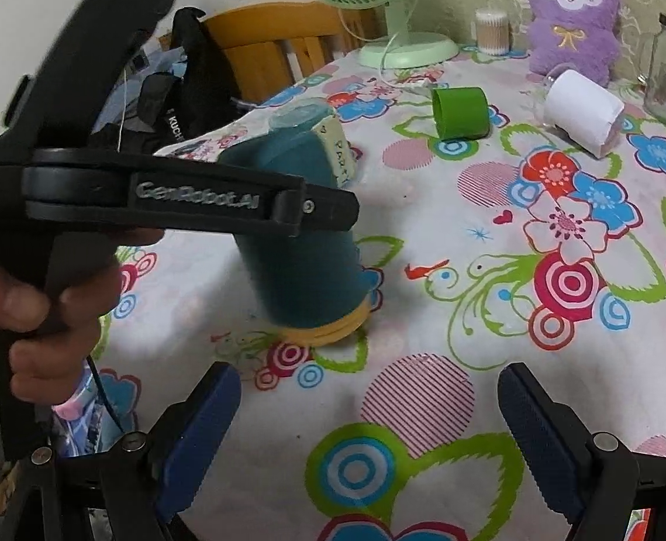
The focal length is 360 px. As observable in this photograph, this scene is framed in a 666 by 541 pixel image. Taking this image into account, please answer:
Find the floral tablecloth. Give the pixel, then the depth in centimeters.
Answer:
(575, 337), 17.4 centimeters

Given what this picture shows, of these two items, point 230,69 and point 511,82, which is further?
point 230,69

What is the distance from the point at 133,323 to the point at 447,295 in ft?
0.84

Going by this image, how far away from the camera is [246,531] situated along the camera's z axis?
0.15 meters

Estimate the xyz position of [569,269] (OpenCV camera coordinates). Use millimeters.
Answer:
(157, -1, 203)

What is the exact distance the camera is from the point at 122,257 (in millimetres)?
347

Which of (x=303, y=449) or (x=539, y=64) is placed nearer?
(x=303, y=449)

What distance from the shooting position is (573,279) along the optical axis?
19.7 cm

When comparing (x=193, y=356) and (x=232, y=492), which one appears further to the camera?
(x=193, y=356)

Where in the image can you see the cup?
[301,244]

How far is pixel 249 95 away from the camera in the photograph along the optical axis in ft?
3.37

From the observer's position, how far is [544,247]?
220mm

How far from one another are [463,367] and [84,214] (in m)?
0.19

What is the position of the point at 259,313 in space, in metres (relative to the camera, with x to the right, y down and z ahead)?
(-0.052, 0.030, 0.250)

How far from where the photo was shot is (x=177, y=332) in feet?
0.85

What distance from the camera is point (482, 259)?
0.23 metres

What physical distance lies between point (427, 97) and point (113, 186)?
0.41 metres

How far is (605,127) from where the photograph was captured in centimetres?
22.8

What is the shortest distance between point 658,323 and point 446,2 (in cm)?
62.0
